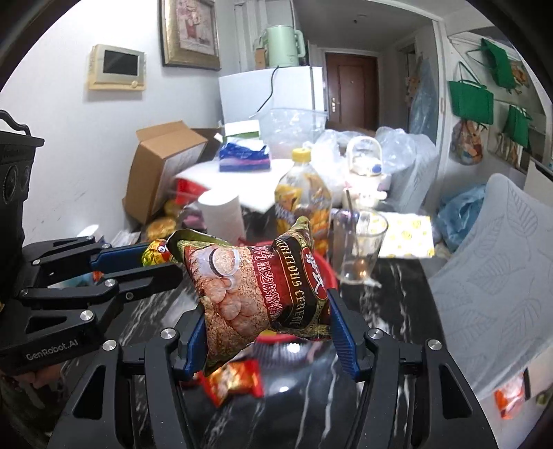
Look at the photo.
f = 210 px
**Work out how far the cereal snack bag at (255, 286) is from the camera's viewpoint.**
8.9 cm

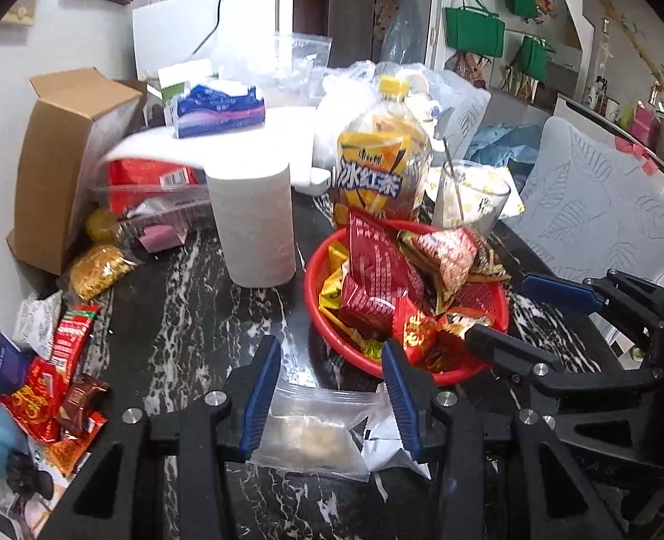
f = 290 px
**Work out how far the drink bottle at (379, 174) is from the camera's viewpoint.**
27.3 cm

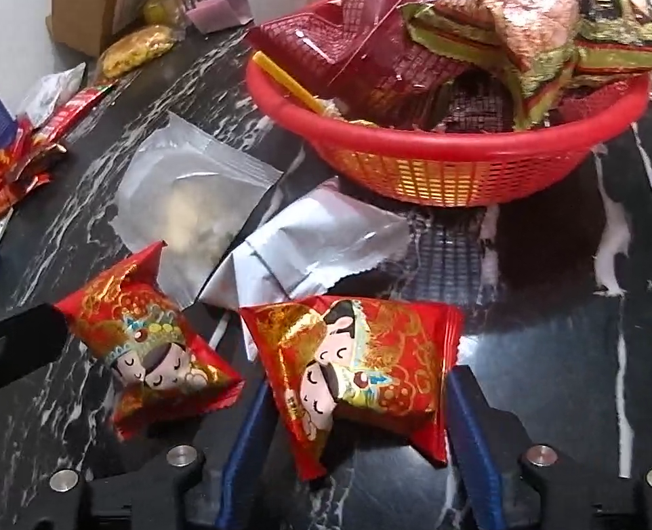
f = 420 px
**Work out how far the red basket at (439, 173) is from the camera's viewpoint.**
13.0 cm

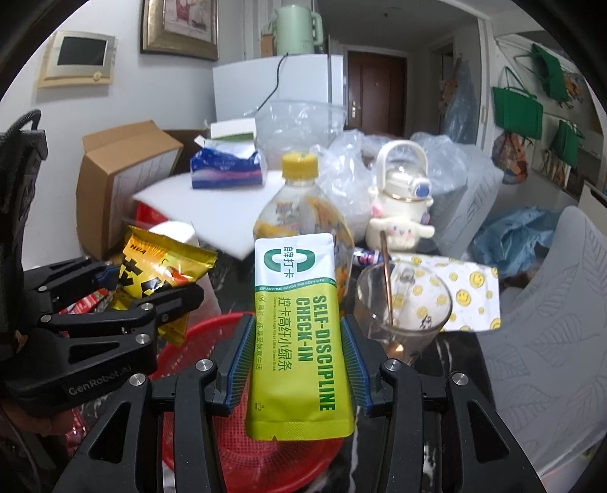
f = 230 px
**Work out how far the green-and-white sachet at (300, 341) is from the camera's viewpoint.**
11.4 cm

